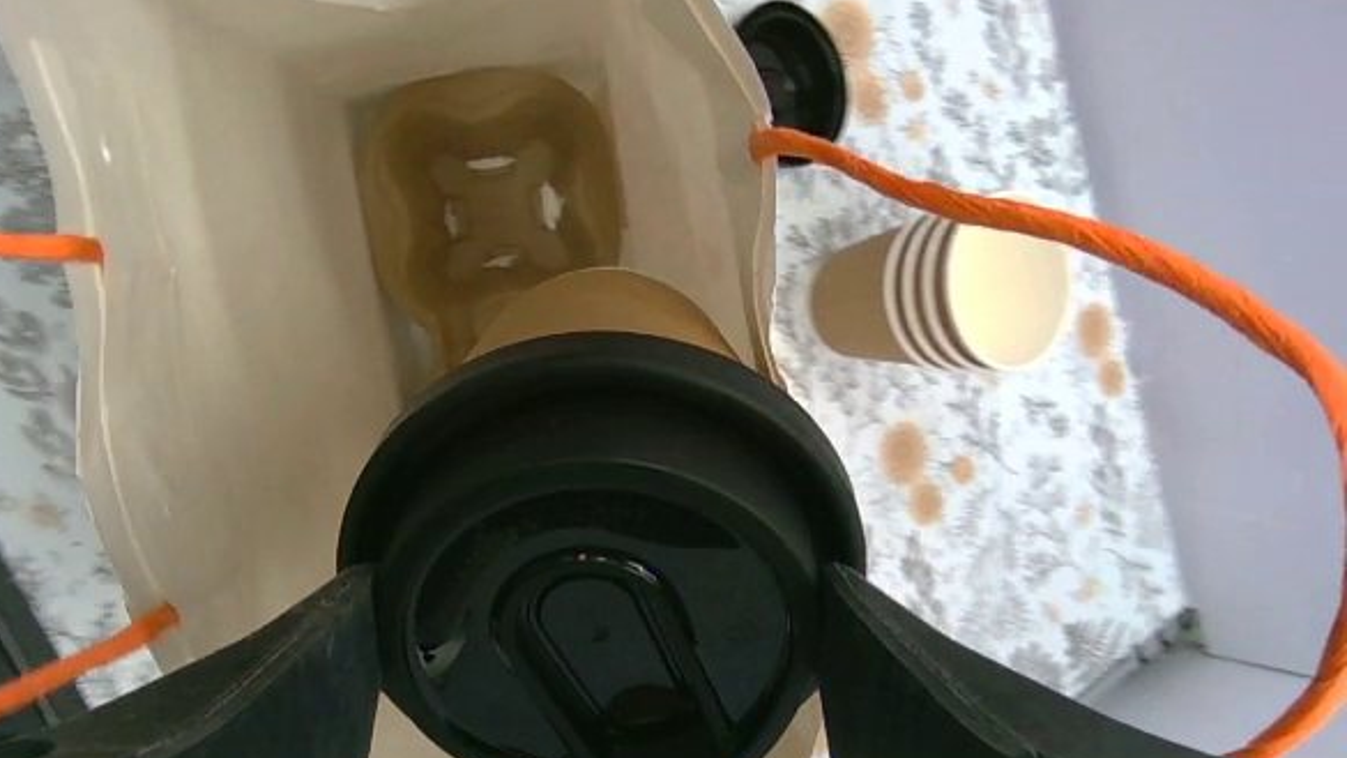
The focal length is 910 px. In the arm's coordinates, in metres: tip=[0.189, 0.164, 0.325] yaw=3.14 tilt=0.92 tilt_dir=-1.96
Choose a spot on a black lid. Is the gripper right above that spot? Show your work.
Black lid: at (602, 519)
Spot straight below the gripper: (602, 582)
Gap right in the image: about -0.007 m
Gap up in the image: about 0.012 m
Image right, in the arm's axes = (cos(yaw), sin(yaw)) = (cos(3.14), sin(3.14)) = (-1.000, 0.002)
Image up, in the arm's axes = (-sin(yaw), cos(yaw)) = (-0.002, -1.000)
Move = gap right * image right + gap up * image up = -0.007 * (-1.000, 0.002) + 0.012 * (-0.002, -1.000) = (0.007, -0.012) m
Goal = tip + move = (0.189, 0.164) + (0.007, -0.012) = (0.196, 0.152) m
Distance to move = sqrt(0.007^2 + (-0.012)^2) = 0.014 m
Lined up (within 0.02 m)? 0.014 < 0.02, so yes
